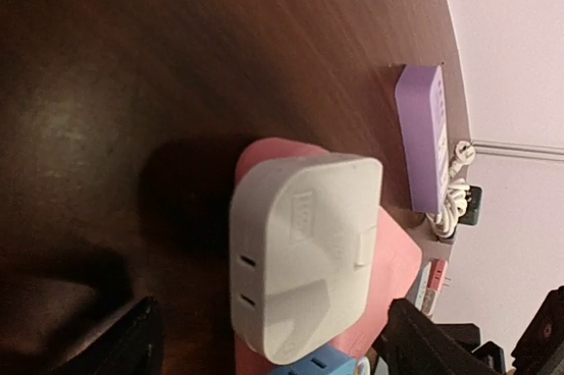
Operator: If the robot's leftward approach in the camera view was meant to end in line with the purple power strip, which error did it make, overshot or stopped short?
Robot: overshot
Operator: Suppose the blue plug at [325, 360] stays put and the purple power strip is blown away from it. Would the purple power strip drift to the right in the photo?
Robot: yes
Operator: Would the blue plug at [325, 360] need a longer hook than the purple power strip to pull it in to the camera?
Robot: no
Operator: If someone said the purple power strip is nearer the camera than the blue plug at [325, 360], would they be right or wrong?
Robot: wrong
